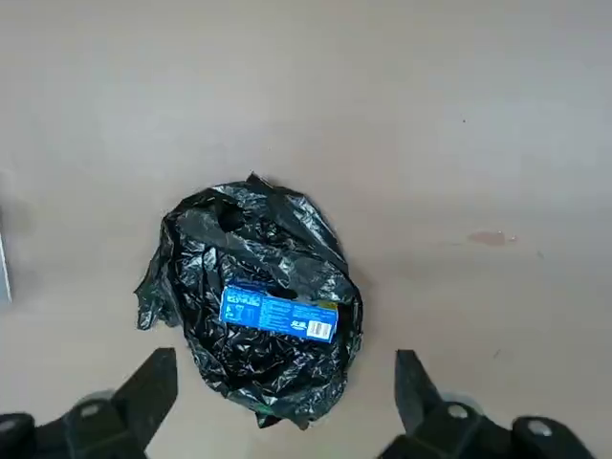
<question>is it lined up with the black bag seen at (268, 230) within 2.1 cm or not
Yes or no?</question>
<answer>No.</answer>
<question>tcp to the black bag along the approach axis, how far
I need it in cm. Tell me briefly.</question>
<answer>36.4 cm in the pointing direction.</answer>
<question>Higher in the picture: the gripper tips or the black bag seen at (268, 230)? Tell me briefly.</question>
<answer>The black bag seen at (268, 230) is higher in the picture.</answer>
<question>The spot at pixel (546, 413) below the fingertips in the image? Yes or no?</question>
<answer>Yes.</answer>
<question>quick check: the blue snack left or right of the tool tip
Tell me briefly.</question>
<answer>My answer: left.</answer>
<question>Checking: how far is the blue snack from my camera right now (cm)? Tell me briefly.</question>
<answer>56.3 cm.</answer>
